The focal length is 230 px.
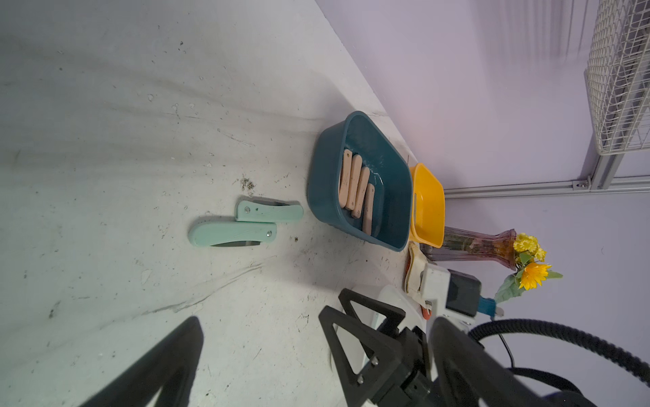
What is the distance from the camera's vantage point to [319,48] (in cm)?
36.8

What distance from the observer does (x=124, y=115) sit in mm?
184

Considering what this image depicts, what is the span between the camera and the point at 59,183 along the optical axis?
0.157m

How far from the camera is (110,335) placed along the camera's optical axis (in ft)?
0.566

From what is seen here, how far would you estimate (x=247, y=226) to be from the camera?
0.829 feet

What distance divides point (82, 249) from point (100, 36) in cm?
15.1

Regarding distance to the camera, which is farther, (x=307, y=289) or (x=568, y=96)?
(x=568, y=96)

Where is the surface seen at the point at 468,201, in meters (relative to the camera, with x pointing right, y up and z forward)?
(0.526, -0.004, 0.806)

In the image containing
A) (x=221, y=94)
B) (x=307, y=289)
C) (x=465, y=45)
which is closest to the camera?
(x=221, y=94)

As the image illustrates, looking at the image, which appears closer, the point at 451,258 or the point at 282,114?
the point at 282,114

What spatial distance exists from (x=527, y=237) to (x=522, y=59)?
1.147ft

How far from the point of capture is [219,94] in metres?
0.243

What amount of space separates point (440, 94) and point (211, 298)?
0.545 m

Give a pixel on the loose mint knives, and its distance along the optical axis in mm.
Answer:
(232, 232), 240 mm

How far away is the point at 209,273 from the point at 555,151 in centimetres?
79.1

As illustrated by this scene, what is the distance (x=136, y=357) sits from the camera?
0.183m

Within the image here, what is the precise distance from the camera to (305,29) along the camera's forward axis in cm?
34.6

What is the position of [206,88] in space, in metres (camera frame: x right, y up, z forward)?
(-0.115, 0.107, 0.233)
